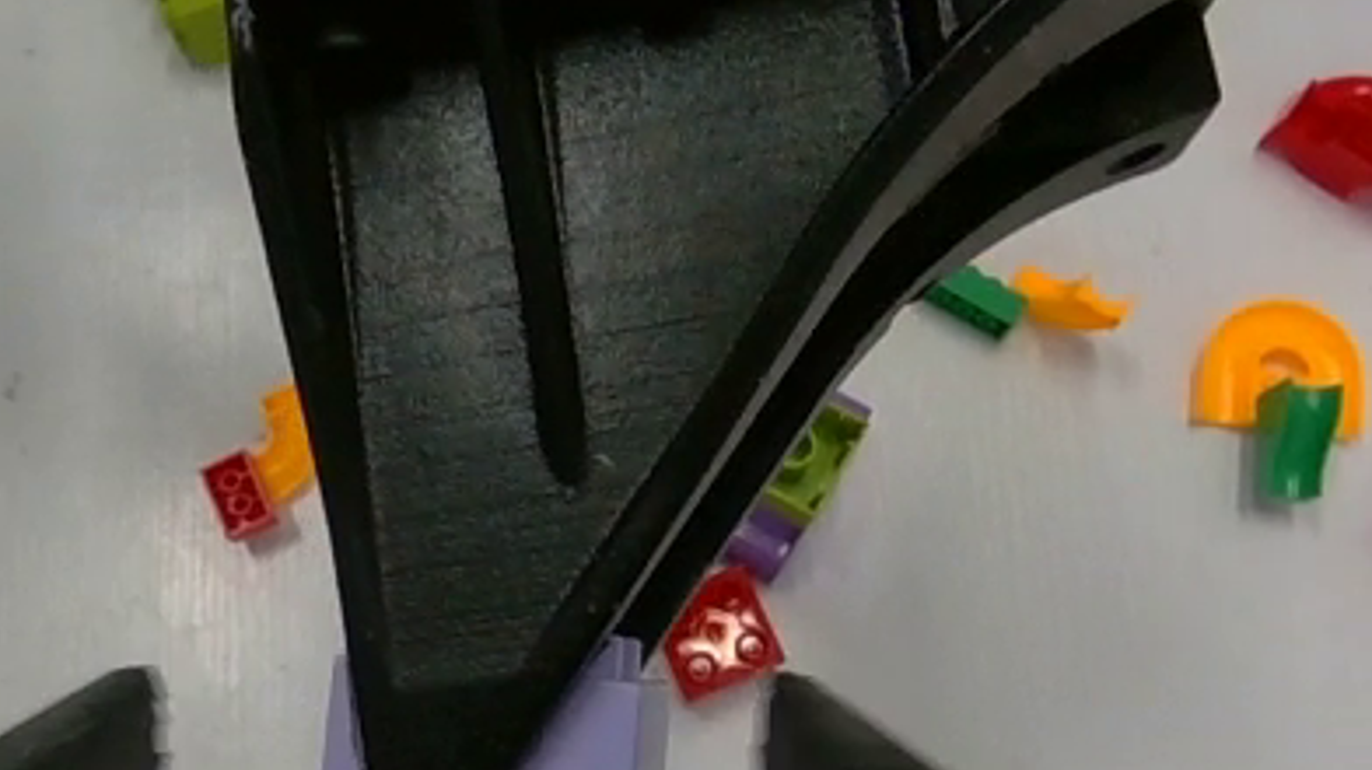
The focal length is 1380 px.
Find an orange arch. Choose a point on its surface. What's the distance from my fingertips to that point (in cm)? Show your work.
Where the fingertips would meet: pixel (454, 703), depth ≈ 14.9 cm
Orange arch: pixel (1272, 337), depth ≈ 41.4 cm
Forward = object depth - fingertip depth = 41.4 - 14.9 = 26.5 cm
Right of the fingertips ≈ 23.8 cm
Down from the fingertips ≈ -7.7 cm
Straight-line distance = √(forward² + right² + down²) = √(26.5² + 23.8² + (-7.7)²) = 36.4 cm
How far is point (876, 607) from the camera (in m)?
0.413
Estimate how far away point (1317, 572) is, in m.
0.408
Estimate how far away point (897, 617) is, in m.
0.412
